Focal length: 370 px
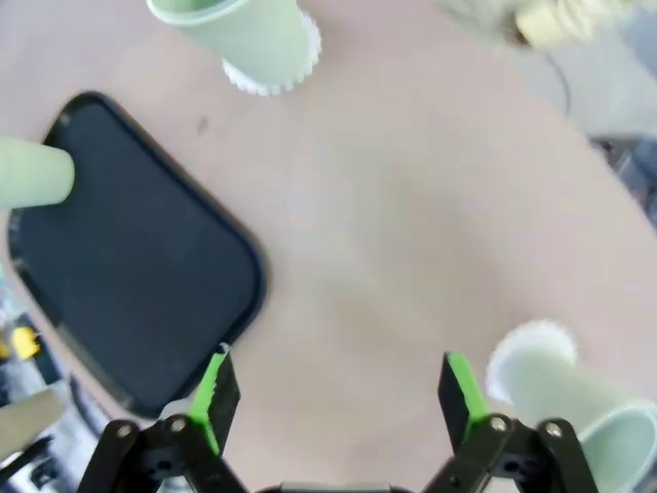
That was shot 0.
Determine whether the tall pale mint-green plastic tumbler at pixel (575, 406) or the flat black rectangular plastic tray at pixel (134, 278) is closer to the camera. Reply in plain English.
The tall pale mint-green plastic tumbler, by the look of it.
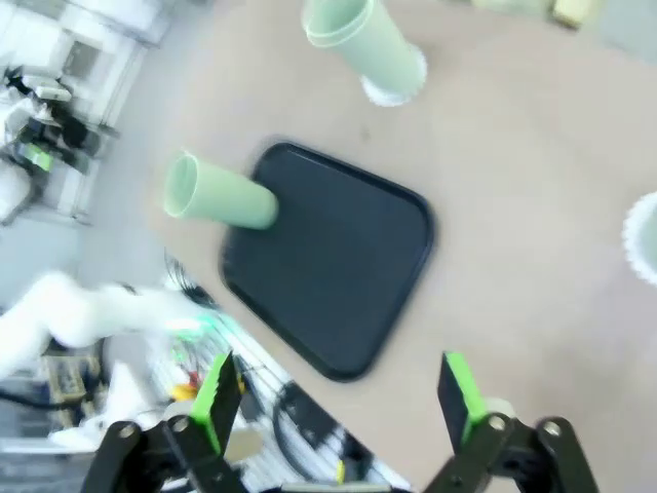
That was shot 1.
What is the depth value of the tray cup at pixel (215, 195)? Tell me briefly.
47.3 cm from the camera.
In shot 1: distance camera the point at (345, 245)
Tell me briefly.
Close to 49.6 cm.
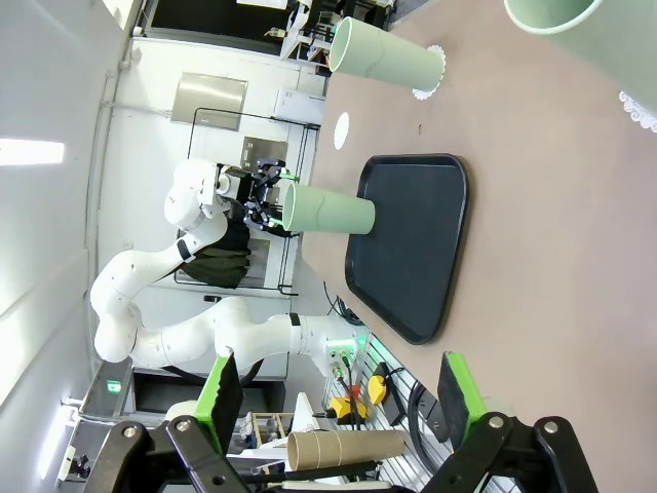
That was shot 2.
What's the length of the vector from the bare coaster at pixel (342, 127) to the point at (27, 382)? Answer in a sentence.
My estimate is 331.5 cm.
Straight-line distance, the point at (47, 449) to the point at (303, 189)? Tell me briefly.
382.4 cm or so.
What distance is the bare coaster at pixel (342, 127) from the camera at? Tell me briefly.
About 89.7 cm from the camera.
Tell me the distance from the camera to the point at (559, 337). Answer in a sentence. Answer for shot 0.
It's 30.7 cm away.
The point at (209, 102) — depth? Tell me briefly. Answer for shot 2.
About 386.6 cm.
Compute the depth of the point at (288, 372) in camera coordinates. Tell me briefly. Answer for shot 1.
Depth: 53.1 cm.
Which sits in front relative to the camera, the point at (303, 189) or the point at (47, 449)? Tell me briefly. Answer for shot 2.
Looks like the point at (303, 189).
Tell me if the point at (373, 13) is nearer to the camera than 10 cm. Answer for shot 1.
nope
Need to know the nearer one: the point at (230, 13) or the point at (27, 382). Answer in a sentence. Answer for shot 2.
It looks like the point at (27, 382) is nearer.
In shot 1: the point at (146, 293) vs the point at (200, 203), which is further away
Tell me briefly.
Looks like the point at (146, 293).
